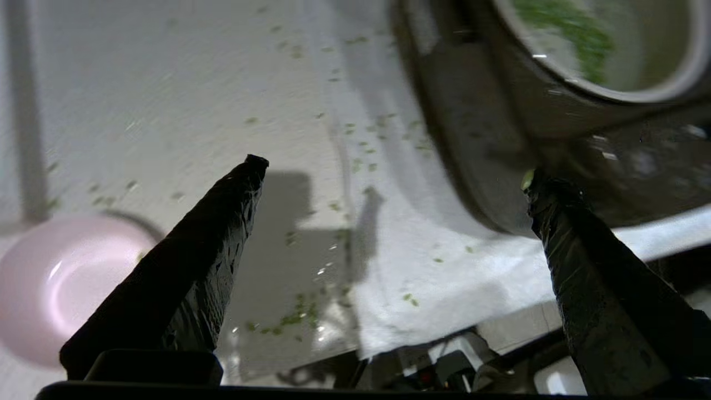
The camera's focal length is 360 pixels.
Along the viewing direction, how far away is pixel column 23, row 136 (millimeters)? 349 mm.
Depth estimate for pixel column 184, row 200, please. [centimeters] It's roughly 37.1 cm from the lens.
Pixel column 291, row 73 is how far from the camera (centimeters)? About 44.6 cm.
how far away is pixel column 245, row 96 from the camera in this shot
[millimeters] The camera is 423 mm from pixel column 245, row 96.
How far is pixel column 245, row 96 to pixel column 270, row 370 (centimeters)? I get 30.1 cm.
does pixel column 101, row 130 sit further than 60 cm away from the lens No
